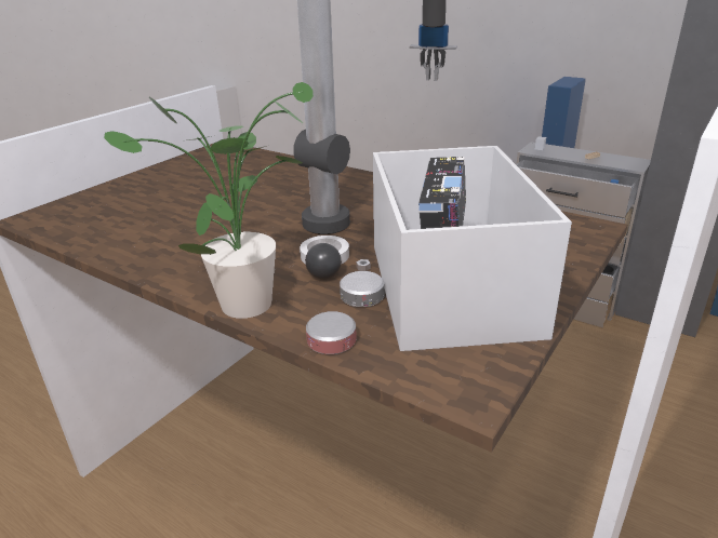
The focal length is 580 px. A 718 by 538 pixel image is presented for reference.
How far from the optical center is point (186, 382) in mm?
2214

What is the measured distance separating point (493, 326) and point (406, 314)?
5.98 inches

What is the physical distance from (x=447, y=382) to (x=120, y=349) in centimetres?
137.8

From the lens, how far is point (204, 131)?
1.970 meters

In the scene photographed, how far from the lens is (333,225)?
1.349 metres

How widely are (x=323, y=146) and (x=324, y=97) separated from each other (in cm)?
10.2

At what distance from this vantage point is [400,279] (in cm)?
90.3

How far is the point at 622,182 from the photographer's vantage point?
7.711 ft

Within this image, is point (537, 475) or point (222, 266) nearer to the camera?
point (222, 266)

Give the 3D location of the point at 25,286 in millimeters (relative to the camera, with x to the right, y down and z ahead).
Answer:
(-917, 49, 1587)

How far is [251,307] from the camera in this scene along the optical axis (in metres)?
1.053

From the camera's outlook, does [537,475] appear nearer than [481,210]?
No

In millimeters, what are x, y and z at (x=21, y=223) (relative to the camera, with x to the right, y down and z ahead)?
(-858, -117, 1465)

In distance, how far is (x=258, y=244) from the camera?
105.6 cm

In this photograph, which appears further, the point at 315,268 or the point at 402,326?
the point at 315,268

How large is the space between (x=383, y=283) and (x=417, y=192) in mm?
247

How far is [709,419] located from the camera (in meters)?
2.076

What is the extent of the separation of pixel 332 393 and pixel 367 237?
1.069 m

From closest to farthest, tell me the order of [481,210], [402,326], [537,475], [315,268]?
[402,326], [315,268], [481,210], [537,475]

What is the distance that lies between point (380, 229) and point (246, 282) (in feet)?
0.967

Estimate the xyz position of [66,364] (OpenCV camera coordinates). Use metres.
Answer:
(-0.890, 0.291, 1.758)

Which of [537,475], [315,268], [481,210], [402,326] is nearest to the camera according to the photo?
[402,326]

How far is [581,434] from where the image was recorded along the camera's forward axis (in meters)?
2.029
